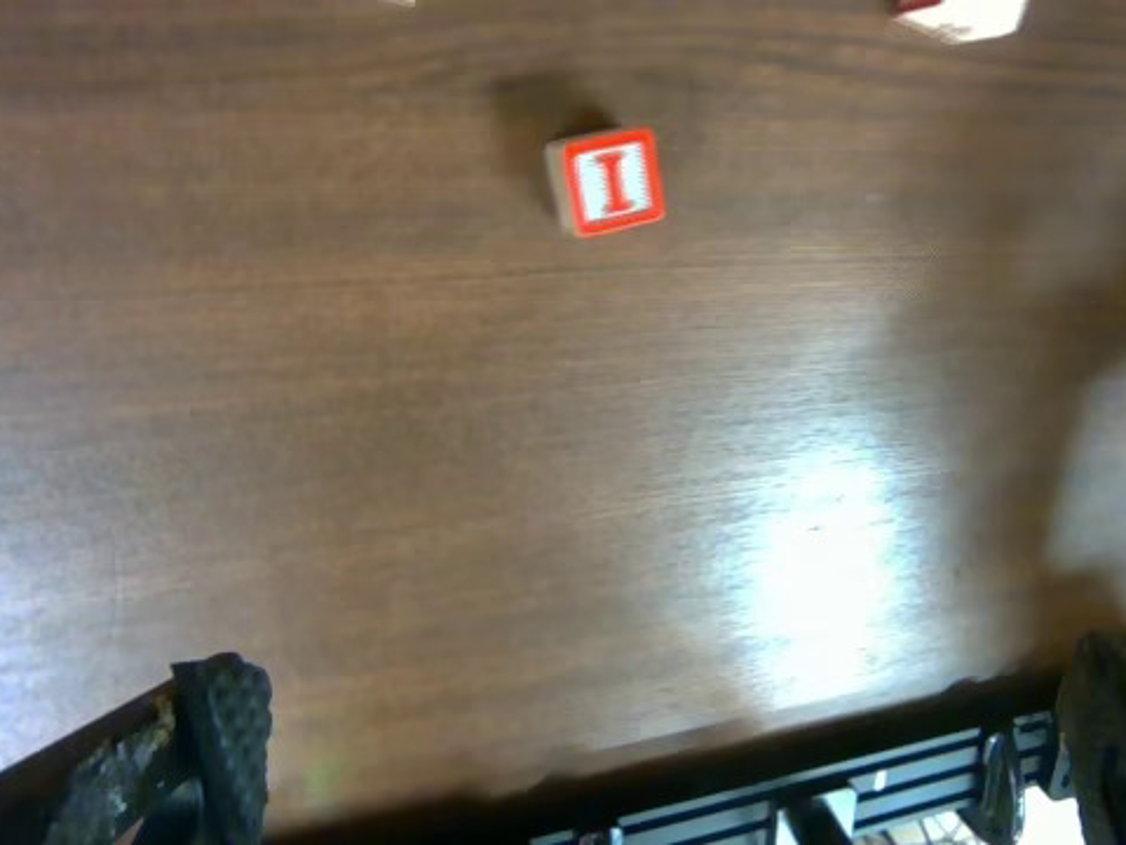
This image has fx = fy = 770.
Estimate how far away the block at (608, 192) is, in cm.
24.1
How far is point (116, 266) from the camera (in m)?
0.242
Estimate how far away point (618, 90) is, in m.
0.266
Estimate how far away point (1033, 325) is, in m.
0.352
